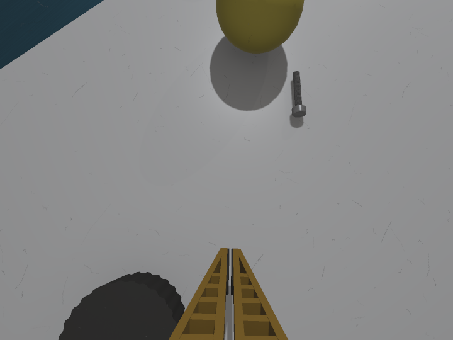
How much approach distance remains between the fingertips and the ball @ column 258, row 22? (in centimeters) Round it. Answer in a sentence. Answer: The gripper's remaining advance to be level with the ball @ column 258, row 22 is 3 centimeters.
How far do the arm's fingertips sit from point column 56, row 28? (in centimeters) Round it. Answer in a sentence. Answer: Measured from the fingertips, point column 56, row 28 is 21 centimeters away.
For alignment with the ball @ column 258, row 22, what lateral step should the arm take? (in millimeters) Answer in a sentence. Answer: Taken left-right from the claw, the ball @ column 258, row 22 is located 16 millimeters right.
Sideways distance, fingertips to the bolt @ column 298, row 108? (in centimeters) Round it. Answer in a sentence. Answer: I need to move sideways to line up with the bolt @ column 298, row 108, and the move is 5 centimeters right.
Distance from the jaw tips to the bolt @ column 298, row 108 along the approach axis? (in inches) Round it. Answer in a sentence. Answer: The along-axis distance from the fingertips to the bolt @ column 298, row 108 works out to 2 inches.
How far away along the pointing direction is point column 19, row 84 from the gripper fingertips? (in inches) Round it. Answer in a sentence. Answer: Measured along the approach axis, the fingertips are short of point column 19, row 84 by 2 inches.
